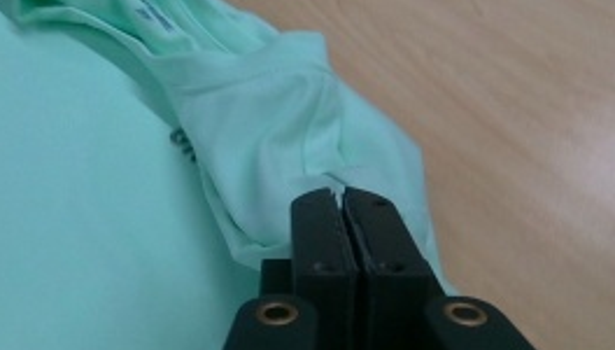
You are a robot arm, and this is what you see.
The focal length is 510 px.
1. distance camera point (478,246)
About 17.6 centimeters
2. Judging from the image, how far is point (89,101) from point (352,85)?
About 10.5 centimeters
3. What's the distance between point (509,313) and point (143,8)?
About 17.5 centimeters
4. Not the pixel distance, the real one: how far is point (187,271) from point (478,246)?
About 9.9 centimeters
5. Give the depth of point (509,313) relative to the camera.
About 16.1 centimeters
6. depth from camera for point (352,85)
About 21.5 centimeters
